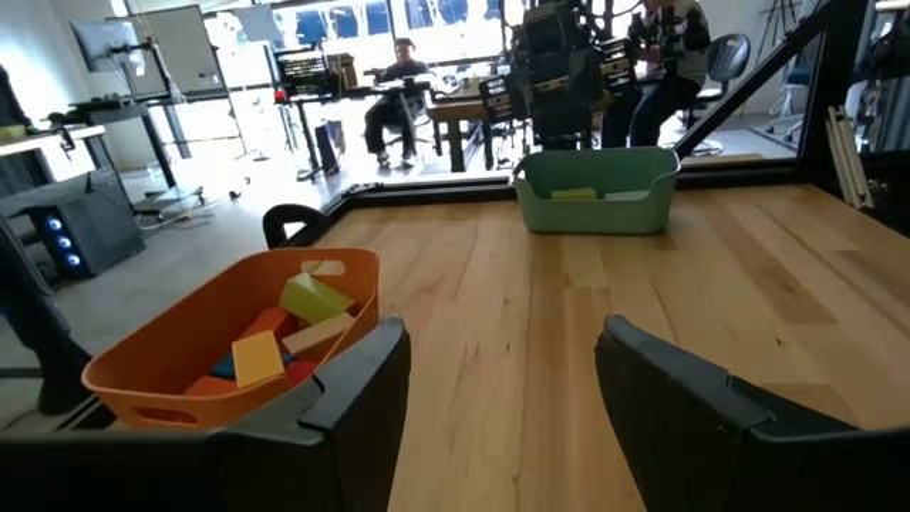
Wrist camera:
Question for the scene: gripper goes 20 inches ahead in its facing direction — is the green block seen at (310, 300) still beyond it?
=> no
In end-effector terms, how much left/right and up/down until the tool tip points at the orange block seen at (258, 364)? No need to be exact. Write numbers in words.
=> left by six inches; down by four inches
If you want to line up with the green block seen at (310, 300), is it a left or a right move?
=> left
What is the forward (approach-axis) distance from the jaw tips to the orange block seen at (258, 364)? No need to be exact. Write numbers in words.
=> six inches
